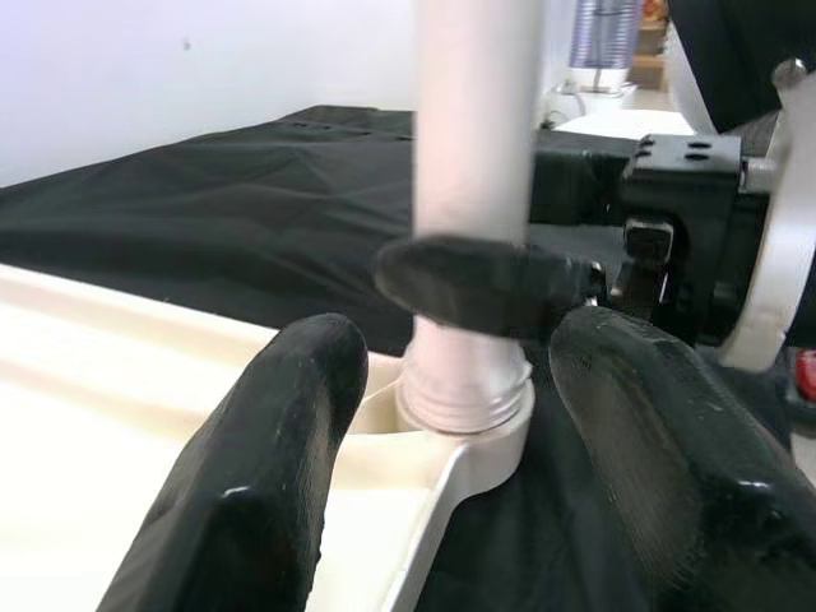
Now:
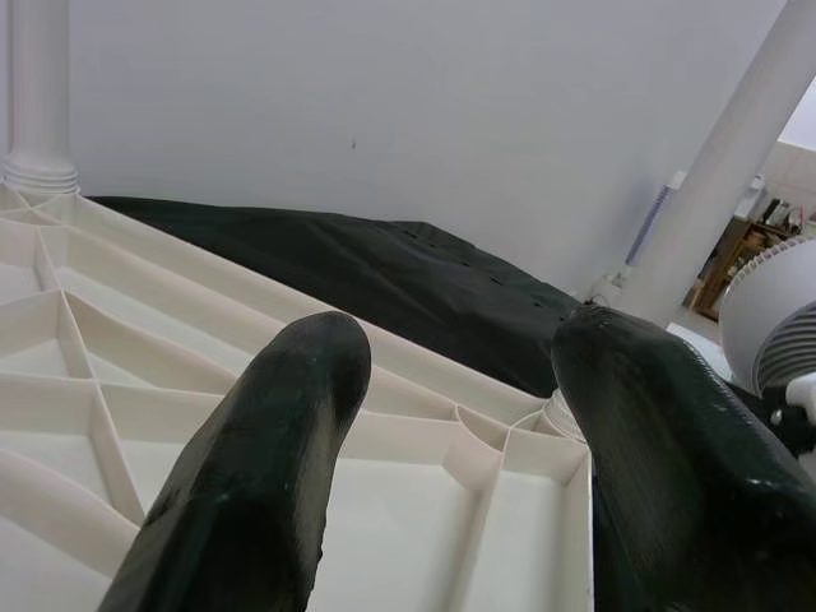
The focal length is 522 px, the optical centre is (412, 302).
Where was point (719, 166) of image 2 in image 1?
out of view
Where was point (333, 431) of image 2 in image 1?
on the gripper
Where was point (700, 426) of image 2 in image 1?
on the gripper
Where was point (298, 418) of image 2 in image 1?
on the gripper
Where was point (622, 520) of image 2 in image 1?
on the gripper
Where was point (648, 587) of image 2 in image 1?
on the gripper
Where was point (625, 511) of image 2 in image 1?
on the gripper
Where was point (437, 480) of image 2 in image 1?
hidden
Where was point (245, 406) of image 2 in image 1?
on the gripper
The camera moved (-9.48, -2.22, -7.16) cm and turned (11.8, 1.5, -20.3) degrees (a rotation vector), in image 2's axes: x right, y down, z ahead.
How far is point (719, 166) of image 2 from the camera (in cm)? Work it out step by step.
Same point in image 1: out of view, so can't triangulate
Depth by eye ≈ 26.1 cm
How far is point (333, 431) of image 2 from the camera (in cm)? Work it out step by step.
Same point in image 1: it moves with the camera, so can't triangulate
Depth by eye ≈ 7.8 cm
